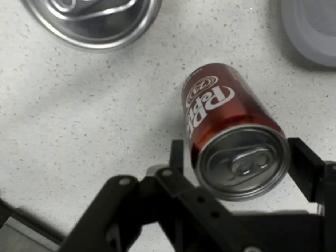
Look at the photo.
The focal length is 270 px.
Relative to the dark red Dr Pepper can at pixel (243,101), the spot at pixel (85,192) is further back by 15.4 centimeters.
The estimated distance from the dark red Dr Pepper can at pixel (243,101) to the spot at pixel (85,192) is 22.4 centimeters.
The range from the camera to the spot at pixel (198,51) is 21.8 centimeters.
